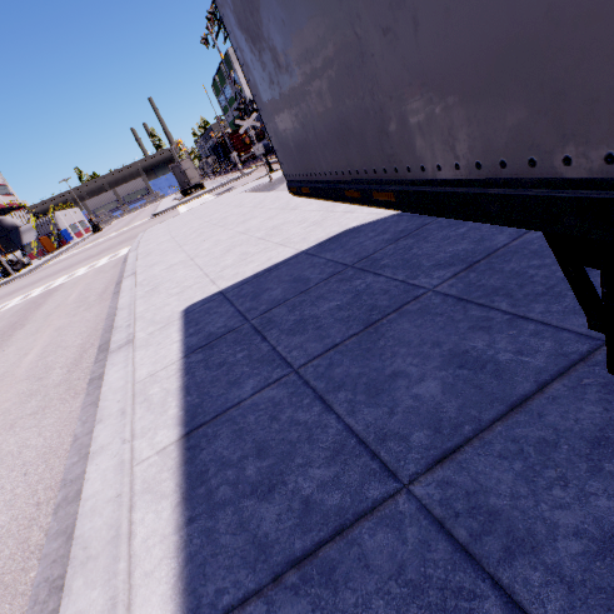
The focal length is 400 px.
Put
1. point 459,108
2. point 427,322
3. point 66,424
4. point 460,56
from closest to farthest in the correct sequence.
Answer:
point 460,56 → point 459,108 → point 427,322 → point 66,424

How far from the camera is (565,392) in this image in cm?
174

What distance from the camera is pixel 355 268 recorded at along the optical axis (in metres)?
4.27

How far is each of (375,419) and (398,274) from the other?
1895 mm

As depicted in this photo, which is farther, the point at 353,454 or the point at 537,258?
the point at 537,258

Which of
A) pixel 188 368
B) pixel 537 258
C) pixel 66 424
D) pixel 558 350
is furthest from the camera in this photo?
pixel 66 424

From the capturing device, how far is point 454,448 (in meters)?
1.71

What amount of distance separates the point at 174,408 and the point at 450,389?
209 cm

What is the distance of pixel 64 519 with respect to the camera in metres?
2.70

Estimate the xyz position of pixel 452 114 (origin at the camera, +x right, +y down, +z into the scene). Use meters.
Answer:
(0.50, -0.65, 1.42)

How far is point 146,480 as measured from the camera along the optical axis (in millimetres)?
2386

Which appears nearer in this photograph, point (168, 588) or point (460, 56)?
point (460, 56)

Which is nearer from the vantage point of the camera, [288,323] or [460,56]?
[460,56]

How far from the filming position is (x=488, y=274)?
3.01 meters

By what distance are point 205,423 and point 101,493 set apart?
0.72 meters

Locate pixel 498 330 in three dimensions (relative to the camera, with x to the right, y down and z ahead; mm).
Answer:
(1144, 151, 2340)

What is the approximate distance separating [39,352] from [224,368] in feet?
20.8

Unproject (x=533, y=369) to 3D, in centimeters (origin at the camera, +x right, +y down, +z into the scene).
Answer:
(114, 32, 194)

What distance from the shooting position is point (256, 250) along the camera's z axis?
273 inches

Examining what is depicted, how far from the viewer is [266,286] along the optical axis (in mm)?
4907

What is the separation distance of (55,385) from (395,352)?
5.14 m

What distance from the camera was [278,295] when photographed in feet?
14.6

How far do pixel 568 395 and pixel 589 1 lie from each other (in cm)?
146
